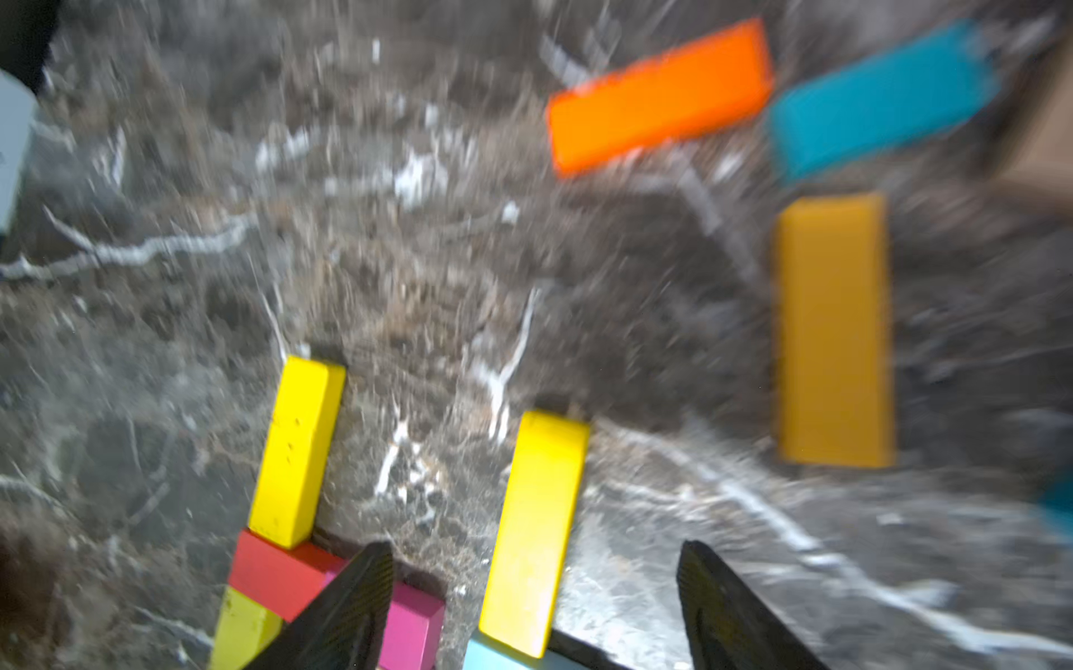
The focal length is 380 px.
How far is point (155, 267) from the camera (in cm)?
26.4
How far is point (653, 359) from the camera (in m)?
0.167
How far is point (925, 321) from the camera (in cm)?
14.2
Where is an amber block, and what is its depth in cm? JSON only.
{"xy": [832, 331], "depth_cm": 13.8}
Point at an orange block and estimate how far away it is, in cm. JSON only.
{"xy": [659, 96], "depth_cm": 16.3}
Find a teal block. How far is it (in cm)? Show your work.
Position in the image: (879, 97)
Edges: (861, 60), (896, 146)
Apparent size = √((896 - 861)² + (146 - 60)²) = 93 px
Real size ≈ 3.3 cm
Distance = focal length · real size / apparent size = 380 · 3.3 / 93 = 13.5 cm
